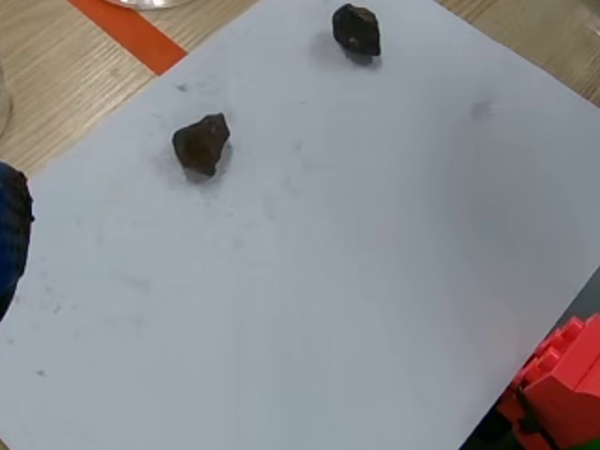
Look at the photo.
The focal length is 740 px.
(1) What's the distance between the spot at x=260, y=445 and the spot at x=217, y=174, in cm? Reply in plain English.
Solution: The estimated distance from the spot at x=217, y=174 to the spot at x=260, y=445 is 12.0 cm.
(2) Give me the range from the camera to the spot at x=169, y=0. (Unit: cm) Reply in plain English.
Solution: Seen from the camera, the spot at x=169, y=0 lies at a depth of 37.5 cm.
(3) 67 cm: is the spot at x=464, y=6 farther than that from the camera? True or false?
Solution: False.
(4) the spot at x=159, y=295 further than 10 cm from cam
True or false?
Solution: True.
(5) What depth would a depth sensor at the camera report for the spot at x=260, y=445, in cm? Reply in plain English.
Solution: The camera sees the spot at x=260, y=445 at a depth of 28.0 cm.
